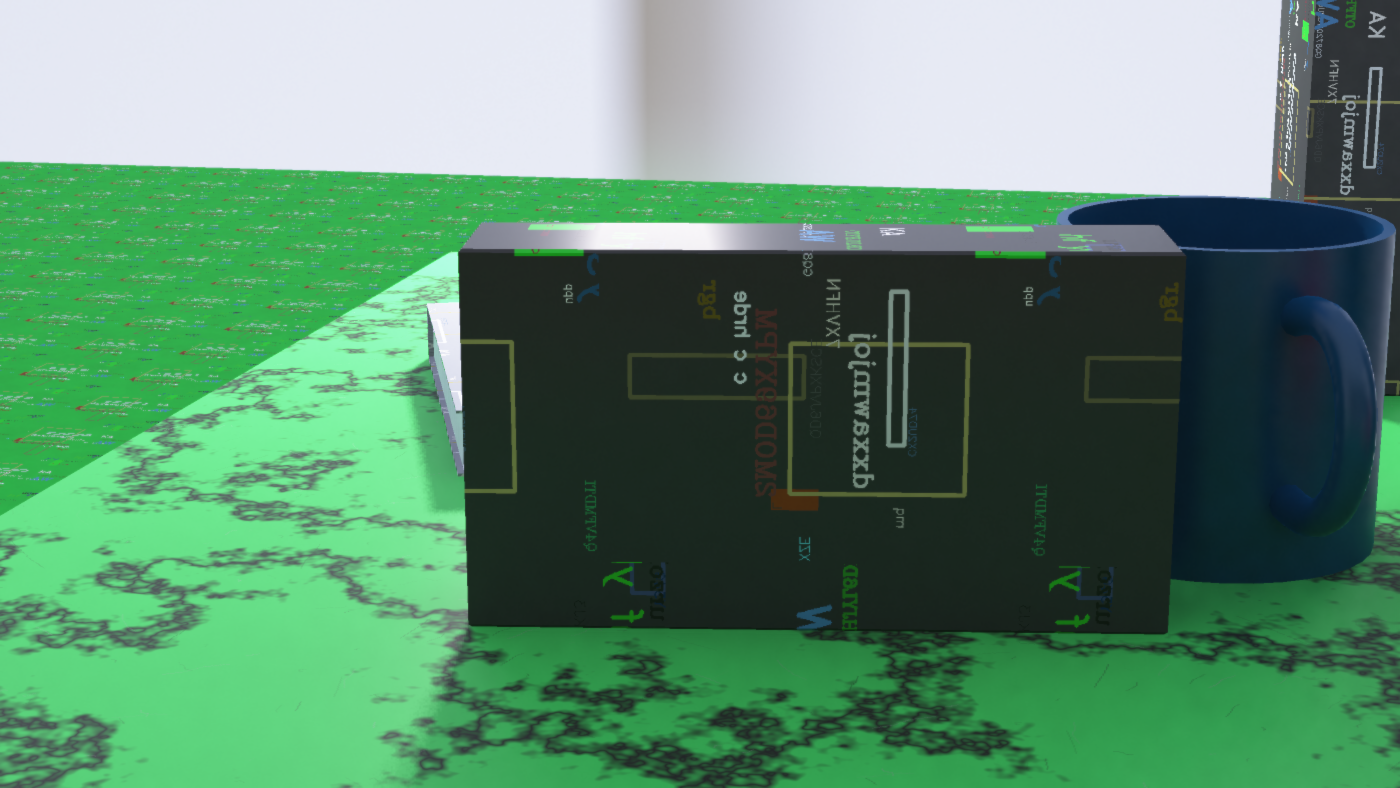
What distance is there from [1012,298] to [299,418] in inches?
12.17

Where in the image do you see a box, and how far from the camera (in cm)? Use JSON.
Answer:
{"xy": [820, 426], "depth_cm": 55.5}

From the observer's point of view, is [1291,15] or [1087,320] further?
[1291,15]

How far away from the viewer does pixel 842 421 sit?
21.81 inches

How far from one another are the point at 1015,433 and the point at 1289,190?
0.31 meters

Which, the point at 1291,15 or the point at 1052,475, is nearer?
the point at 1052,475

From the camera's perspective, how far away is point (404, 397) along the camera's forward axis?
0.80 metres

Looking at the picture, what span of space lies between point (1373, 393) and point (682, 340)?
0.551 ft

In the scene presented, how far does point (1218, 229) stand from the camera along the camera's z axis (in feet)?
2.19

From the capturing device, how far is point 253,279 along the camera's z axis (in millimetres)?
4249

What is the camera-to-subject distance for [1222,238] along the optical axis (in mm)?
666

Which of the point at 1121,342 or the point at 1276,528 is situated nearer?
the point at 1121,342

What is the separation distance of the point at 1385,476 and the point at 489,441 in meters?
0.30

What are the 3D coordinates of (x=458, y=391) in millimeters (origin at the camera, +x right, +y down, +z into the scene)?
(-76, -1, 720)

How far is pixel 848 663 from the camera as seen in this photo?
546mm

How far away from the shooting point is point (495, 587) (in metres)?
0.57

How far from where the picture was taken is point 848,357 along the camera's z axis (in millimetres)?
550

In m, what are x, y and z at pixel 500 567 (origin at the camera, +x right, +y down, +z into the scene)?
(-0.049, 0.043, 0.567)
